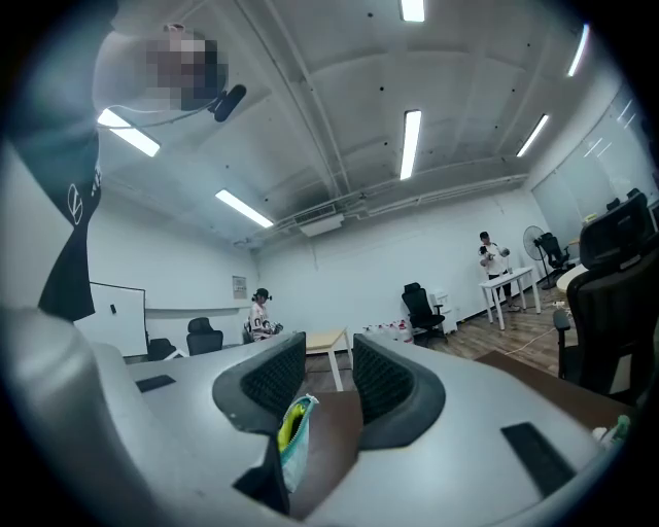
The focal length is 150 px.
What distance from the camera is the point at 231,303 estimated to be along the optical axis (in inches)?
122.30

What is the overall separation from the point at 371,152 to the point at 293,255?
300.2 centimetres

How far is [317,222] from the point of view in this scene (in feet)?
10.687

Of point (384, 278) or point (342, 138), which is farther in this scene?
point (384, 278)

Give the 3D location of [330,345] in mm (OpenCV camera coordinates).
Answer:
(6, 930, 1557)

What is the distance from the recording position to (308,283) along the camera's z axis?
3.747 m

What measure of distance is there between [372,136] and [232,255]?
13.332 feet

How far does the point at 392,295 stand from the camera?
3.144 metres

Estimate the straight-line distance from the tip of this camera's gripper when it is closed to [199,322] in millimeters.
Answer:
2271

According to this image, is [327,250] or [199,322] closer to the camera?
[199,322]

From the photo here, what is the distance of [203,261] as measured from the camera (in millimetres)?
2705

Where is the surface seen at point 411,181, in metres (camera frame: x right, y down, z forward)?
(2.044, -1.953, 3.373)

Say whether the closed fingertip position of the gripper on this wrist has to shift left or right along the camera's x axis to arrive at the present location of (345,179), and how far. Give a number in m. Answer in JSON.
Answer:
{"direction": "right", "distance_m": 0.338}

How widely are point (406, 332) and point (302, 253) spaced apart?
9.663 ft

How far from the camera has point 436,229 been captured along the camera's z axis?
3.127m

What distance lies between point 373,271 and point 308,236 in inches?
68.70

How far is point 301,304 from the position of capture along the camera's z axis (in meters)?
3.693

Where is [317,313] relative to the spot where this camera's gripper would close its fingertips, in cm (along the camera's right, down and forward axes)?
(-27.1, 121.1, 342.0)

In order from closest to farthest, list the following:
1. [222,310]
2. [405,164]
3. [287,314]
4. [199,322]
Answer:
[199,322], [405,164], [222,310], [287,314]

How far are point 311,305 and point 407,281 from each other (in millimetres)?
2250

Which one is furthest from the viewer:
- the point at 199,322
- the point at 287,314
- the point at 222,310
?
the point at 287,314

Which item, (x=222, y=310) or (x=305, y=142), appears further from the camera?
(x=222, y=310)

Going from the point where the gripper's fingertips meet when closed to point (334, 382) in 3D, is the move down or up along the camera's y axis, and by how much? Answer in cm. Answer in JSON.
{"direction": "down", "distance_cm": 183.1}

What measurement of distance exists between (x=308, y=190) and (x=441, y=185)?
325.6cm

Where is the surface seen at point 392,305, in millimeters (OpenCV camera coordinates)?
(1352, 971, 3105)

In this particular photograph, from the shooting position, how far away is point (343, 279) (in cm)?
351.9

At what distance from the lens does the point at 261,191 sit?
2.788 meters
